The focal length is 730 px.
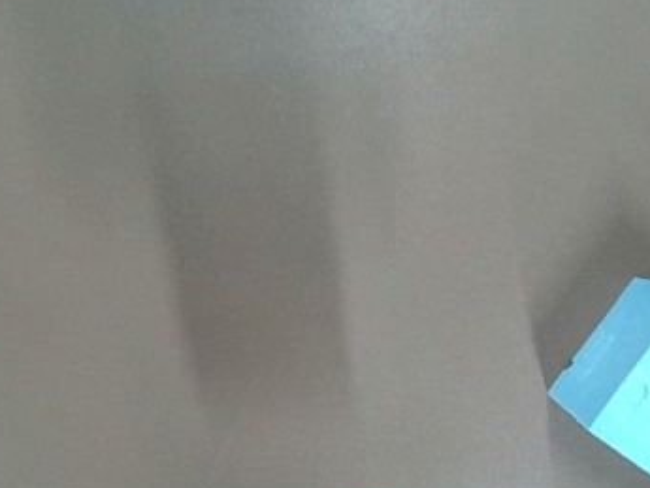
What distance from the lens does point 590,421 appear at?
24.6cm

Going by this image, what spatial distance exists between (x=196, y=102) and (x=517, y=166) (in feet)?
0.445

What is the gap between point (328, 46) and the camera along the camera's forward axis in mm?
308

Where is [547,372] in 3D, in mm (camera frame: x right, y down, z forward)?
(94, 54, 303)

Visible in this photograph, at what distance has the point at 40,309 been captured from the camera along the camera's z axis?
317mm

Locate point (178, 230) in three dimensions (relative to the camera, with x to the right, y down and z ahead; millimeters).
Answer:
(-62, -5, 313)

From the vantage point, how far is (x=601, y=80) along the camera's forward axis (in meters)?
0.301

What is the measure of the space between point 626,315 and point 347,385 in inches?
4.58

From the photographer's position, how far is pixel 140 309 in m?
0.314

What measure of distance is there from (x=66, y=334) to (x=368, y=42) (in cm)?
17.8

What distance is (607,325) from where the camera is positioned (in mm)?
293

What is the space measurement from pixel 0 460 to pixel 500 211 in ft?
0.798

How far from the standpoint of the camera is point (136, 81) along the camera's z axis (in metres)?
0.314

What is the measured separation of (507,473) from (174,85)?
0.217 m

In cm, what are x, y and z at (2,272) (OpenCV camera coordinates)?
(-13.9, 1.3, 31.8)

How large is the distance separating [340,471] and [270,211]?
11.5 centimetres

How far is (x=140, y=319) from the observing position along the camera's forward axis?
1.031ft

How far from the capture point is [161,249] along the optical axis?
1.028 ft
